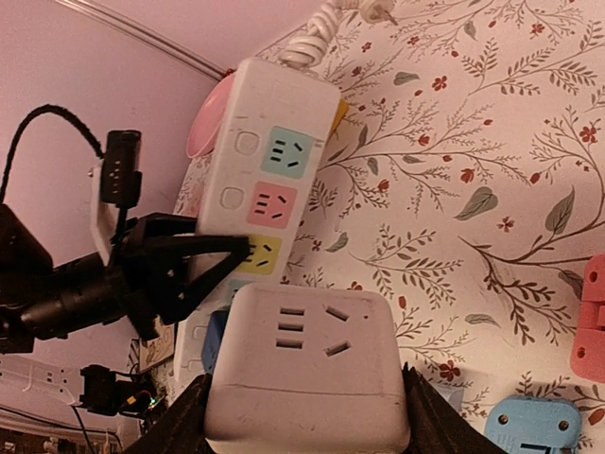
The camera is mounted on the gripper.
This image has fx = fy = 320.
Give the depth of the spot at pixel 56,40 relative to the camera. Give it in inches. 20.4 in, roughly.
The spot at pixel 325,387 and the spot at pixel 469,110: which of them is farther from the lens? The spot at pixel 469,110, by depth.
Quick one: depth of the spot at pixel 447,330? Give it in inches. I'd estimate 7.6 in.
